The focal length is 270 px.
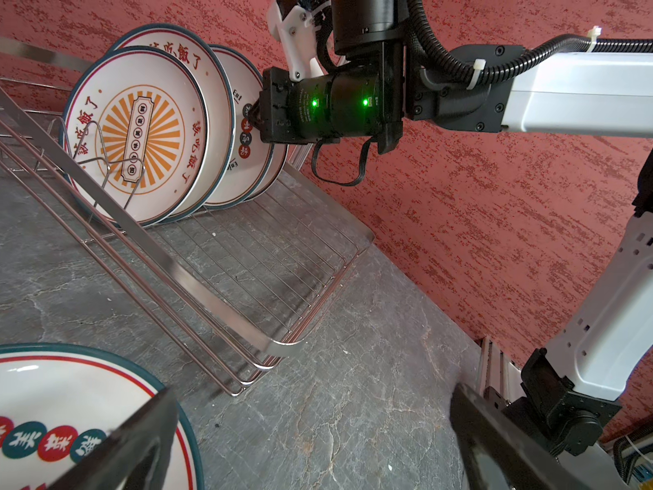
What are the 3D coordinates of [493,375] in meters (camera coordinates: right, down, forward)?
(0.337, 0.248, 0.578)

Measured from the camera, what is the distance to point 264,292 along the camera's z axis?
0.37 metres

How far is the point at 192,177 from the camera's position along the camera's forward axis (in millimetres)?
276

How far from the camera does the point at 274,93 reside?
10.89 inches

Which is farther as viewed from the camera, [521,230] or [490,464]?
[521,230]

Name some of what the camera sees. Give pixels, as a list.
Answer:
- rack (197, 280)

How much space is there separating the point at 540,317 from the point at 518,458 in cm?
73.8

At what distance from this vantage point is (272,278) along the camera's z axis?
1.329ft

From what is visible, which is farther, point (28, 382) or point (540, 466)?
point (28, 382)

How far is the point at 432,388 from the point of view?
43.1 centimetres

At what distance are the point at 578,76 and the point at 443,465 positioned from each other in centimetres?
38.4

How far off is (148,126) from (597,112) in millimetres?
410

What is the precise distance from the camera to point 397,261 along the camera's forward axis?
80.5cm

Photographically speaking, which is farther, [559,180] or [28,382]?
[559,180]

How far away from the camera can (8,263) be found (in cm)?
22.2

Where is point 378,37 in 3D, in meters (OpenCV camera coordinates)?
(0.039, -0.151, 0.215)

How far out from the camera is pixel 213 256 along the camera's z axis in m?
0.37

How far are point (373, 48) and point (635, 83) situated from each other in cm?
19.5
